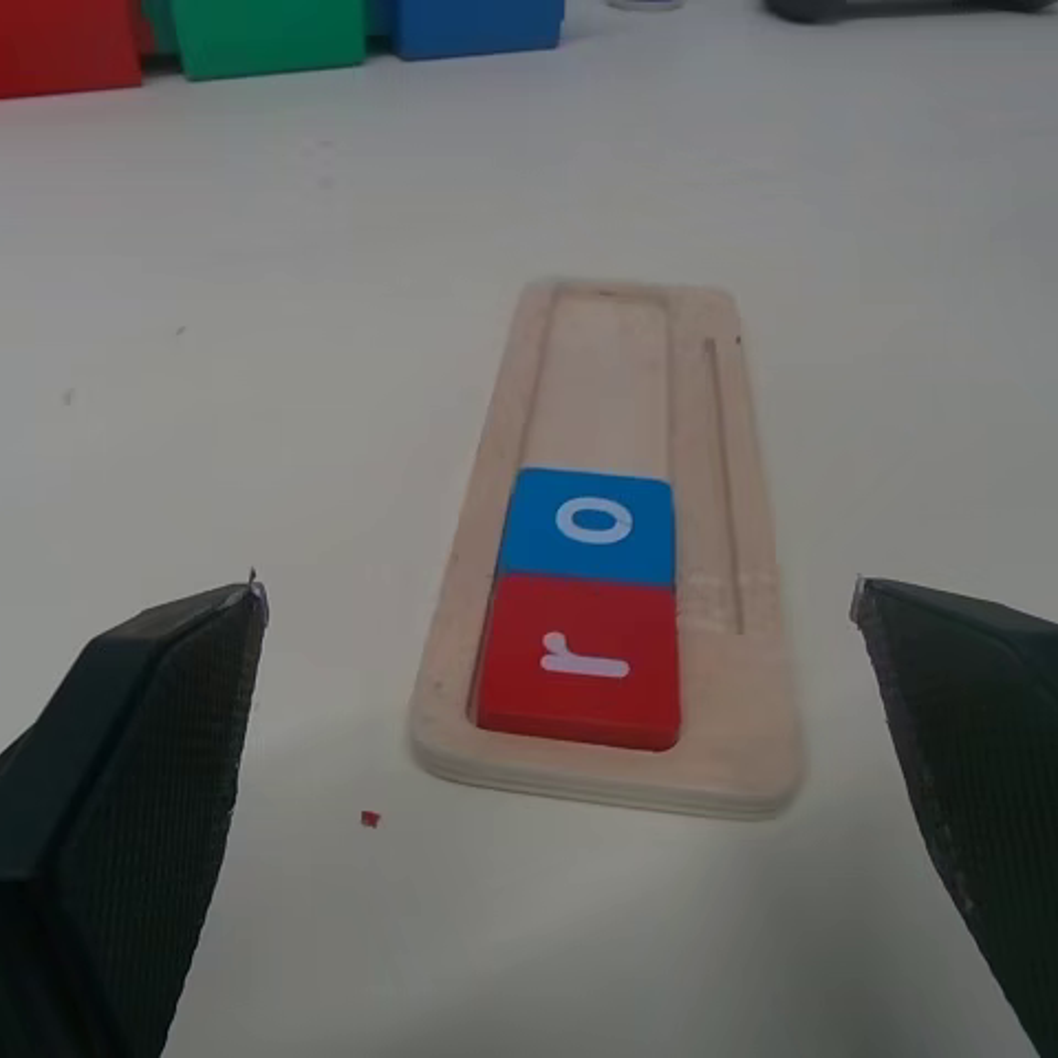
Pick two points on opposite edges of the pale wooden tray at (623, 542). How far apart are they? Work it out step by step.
Physical size ≈ 6.1 cm
Opposite edges: (458, 524), (775, 560)
Size in the image = √((775 − 458)² + (560 − 524)²) = 319 px
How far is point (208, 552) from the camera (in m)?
0.176
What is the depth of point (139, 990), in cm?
6.8
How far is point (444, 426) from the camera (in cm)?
21.0
